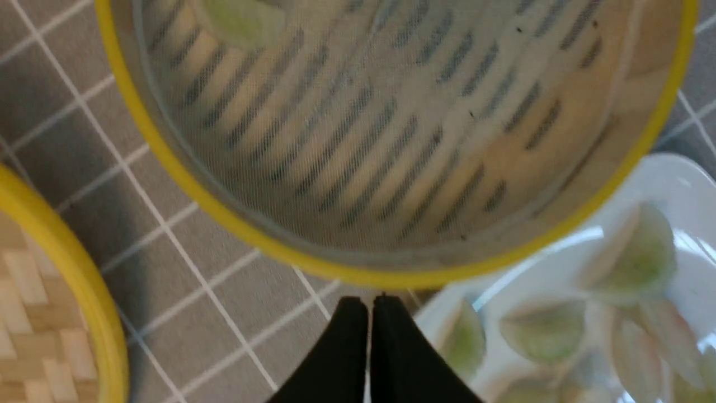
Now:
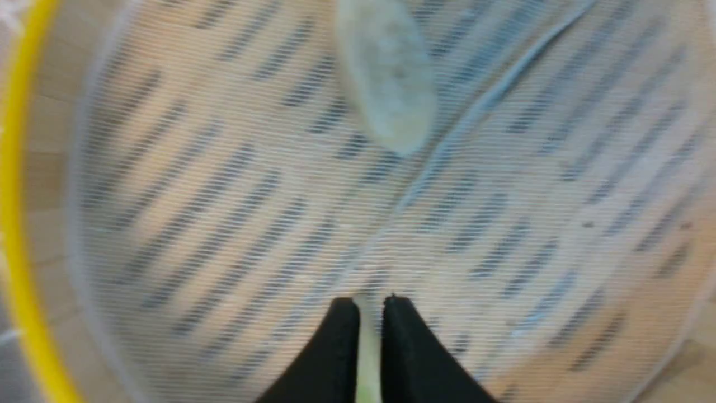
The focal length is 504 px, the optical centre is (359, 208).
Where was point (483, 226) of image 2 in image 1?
[441, 41]
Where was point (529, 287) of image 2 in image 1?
[482, 85]
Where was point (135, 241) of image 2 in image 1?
[192, 77]
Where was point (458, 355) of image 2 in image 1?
[436, 145]
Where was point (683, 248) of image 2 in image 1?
[597, 41]
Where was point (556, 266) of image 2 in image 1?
[501, 67]
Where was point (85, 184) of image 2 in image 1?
[153, 37]
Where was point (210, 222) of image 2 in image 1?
[242, 59]
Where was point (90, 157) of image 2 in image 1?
[155, 17]
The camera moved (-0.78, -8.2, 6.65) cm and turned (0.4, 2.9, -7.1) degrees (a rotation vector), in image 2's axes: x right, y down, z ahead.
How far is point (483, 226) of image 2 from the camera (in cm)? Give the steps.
Same point in image 1: (441, 41)
Lens distortion: small
Corrected for the turn = (441, 41) rotated by (-0.4, -2.9, 7.1) degrees = (434, 56)
Shift in y = 56 - 226 = -170 px
Pixels from centre = 56 - 208 = -152 px
Depth = (focal length * move down - pixels from centre * move ahead) / shift = (504 * (-8.2) - (-152) * 6.65) / (-170) = (-4132.8 - (-1010.8)) / (-170) = -3122 / (-170) = 18.4 cm
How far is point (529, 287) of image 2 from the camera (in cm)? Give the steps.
Same point in image 1: (482, 85)
Lens distortion: small
Corrected for the turn = (482, 85) rotated by (-0.4, -2.9, 7.1) degrees = (469, 104)
Shift in y = 104 - 287 = -183 px
Pixels from centre = 104 - 208 = -104 px
Depth = (focal length * move down - pixels from centre * move ahead) / shift = (504 * (-8.2) - (-104) * 6.65) / (-183) = (-4132.8 - (-691.6)) / (-183) = -3441.2 / (-183) = 18.8 cm
